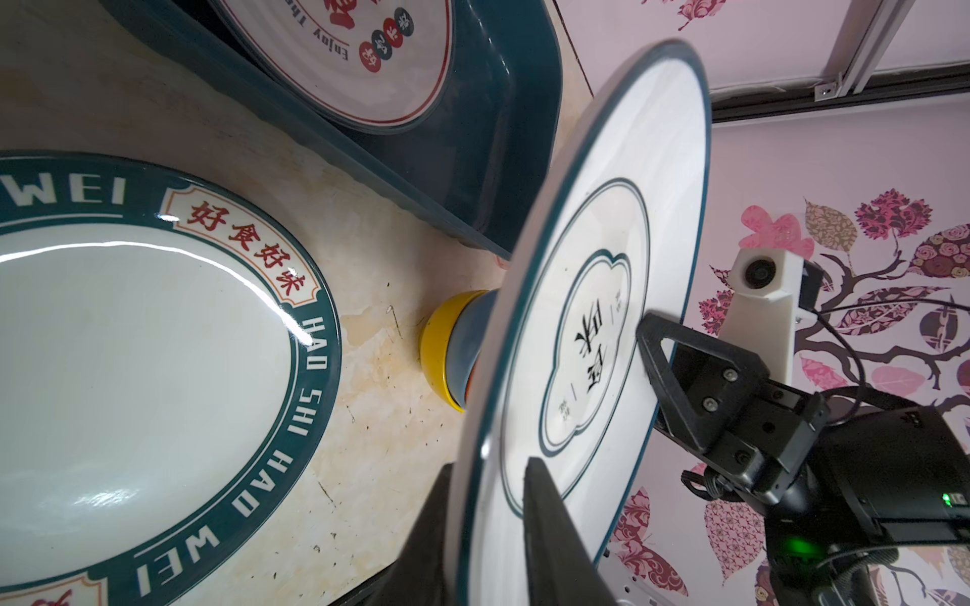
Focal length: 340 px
[request] on the wrist cam picture how far up or down is the top plate located at x=361, y=55 from where the fingers aim
Measure in centimeters.
[reply] Up by 11.9 cm
[request] Straight-line distance, gripper fingertips to the teal-rimmed plate located at x=170, y=331? Measure in centimeters.
[reply] 18.3 cm
[request] Fingertips: closer than 9 cm to the yellow bowl located at x=436, y=335?
[reply] No
[request] What's the approach-axis offset to the top plate located at x=361, y=55 from the fingertips? Measure in centimeters.
[reply] 22.4 cm
[request] What's the left-right separation from the fingertips to the top plate located at x=361, y=55? Measure in centimeters.
[reply] Left by 8.7 cm
